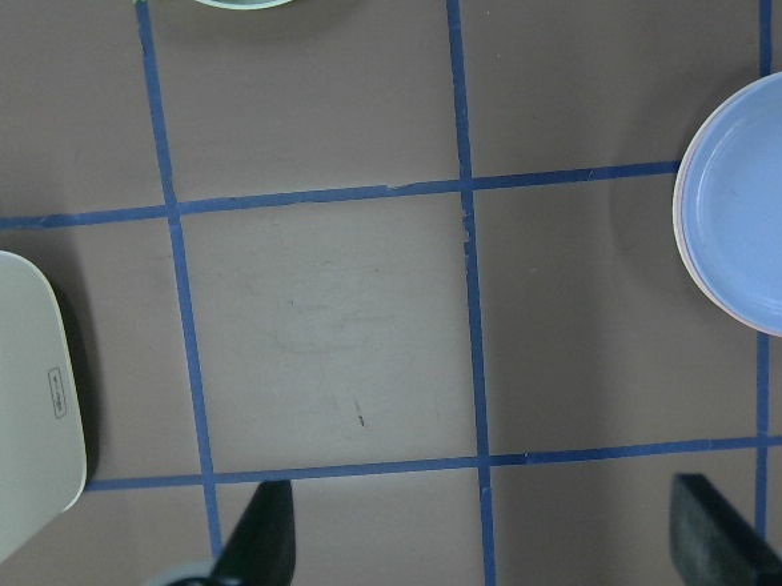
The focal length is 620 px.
- To point the jaws dead-on at the blue plate at pixel (762, 212), how much should they move horizontally and vertically in the gripper's frame? Round it.
- 25 cm to the right, then 6 cm up.
- Would moving the gripper 80 cm in its pointing direction leave it still before the blue plate at pixel (762, 212)? Write 1 for yes and 0 for no.
- 0
